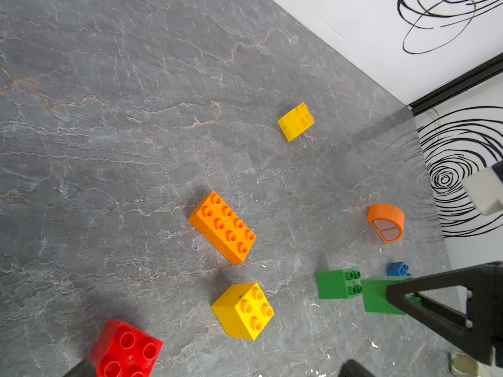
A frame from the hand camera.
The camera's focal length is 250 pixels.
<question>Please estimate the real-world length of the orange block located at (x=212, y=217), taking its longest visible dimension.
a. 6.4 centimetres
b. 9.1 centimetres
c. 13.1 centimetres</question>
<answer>a</answer>
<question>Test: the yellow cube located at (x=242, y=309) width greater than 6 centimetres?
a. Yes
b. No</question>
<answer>b</answer>
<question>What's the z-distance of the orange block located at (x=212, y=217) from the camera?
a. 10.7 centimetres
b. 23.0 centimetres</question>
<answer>b</answer>
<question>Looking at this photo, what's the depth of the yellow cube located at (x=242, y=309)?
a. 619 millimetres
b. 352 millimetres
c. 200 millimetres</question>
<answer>c</answer>
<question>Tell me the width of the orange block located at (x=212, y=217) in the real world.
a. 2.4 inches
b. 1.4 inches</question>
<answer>b</answer>
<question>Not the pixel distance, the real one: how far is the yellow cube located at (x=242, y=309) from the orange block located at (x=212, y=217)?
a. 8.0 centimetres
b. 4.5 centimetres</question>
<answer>a</answer>
